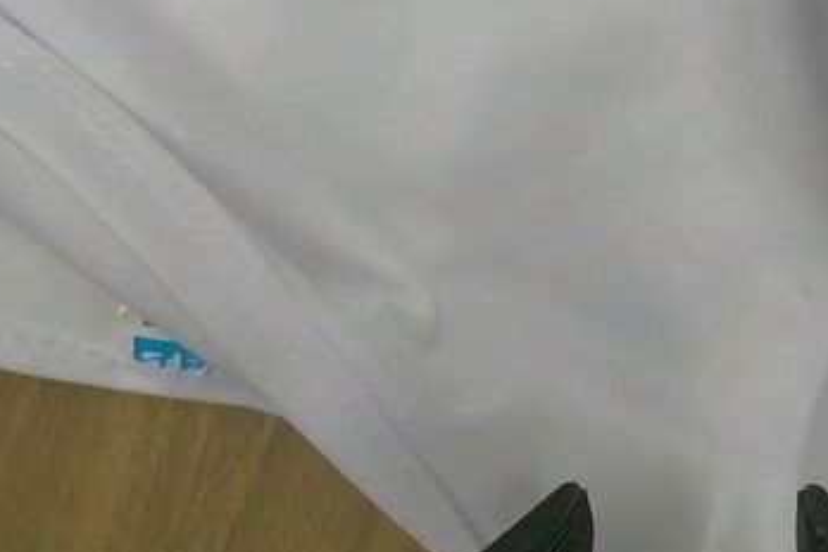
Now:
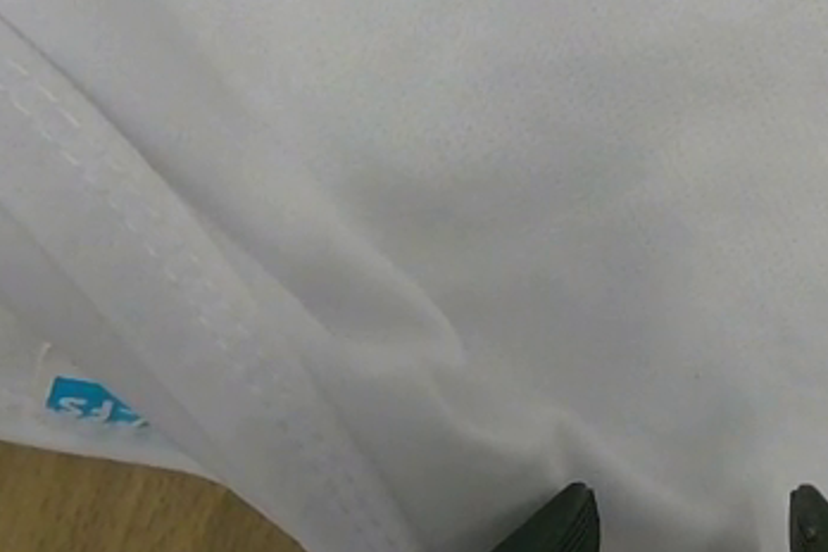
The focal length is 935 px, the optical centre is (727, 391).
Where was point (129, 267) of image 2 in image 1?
[180, 253]
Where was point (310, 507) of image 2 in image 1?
[332, 439]
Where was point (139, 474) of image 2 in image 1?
[202, 425]
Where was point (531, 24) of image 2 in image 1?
[471, 38]
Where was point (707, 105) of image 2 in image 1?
[620, 89]
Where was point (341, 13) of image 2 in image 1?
[324, 45]
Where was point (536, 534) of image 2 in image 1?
on the gripper
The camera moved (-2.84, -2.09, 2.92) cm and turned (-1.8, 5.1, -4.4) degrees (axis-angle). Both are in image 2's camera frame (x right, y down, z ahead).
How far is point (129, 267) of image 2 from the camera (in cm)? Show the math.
Same point in image 1: (180, 253)
Lens distortion: small
Without the rotation = (180, 253) rotated by (1.8, -5.1, 4.4) degrees = (73, 166)
Parallax in y = 166 - 267 = -101 px
Pixels from centre = 166 - 391 = -225 px
Depth = (focal length * move down - pixels from centre * move ahead) / parallax = (935 * (-2.09) - (-225) * 2.92) / (-101) = (-1954.15 - (-657)) / (-101) = -1297.15 / (-101) = 12.8 cm
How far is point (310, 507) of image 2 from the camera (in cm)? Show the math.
Same point in image 1: (332, 439)
Lens distortion: small
Without the rotation = (332, 439) rotated by (1.8, -5.1, 4.4) degrees = (229, 376)
Parallax in y = 376 - 507 = -131 px
Pixels from centre = 376 - 391 = -15 px
Depth = (focal length * move down - pixels from centre * move ahead) / parallax = (935 * (-2.09) - (-15) * 2.92) / (-131) = (-1954.15 - (-43.8)) / (-131) = -1910.35 / (-131) = 14.6 cm
